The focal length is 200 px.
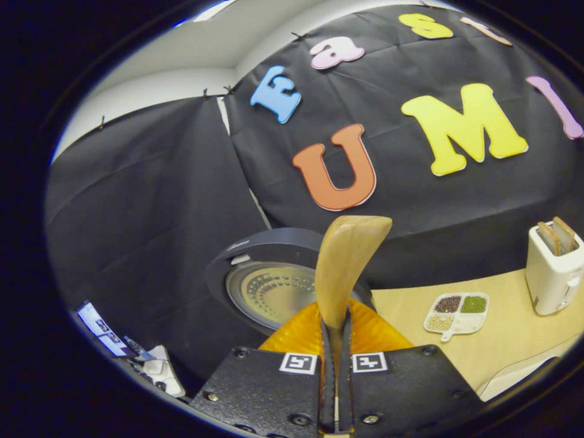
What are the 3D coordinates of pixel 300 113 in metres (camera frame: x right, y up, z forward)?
(0.011, 0.488, 0.695)

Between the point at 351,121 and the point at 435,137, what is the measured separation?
27.9 cm

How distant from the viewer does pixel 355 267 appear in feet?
0.300

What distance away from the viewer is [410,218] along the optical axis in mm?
521

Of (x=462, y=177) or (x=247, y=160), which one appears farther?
(x=247, y=160)

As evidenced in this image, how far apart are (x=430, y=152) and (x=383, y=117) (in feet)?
0.639

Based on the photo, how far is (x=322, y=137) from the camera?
0.649m

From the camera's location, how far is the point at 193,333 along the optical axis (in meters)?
0.699

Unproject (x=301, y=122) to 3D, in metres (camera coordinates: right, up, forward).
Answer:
(0.019, 0.436, 0.698)

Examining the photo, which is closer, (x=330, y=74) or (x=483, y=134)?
(x=483, y=134)

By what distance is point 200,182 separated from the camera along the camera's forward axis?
2.815 ft

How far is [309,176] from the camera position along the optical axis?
711 mm

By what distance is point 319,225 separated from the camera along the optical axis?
2.428ft

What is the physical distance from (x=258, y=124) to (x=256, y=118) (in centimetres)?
4.1

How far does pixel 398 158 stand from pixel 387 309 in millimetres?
533

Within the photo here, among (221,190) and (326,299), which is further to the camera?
(221,190)

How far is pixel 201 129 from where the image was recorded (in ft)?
2.664

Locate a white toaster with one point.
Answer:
[555, 267]
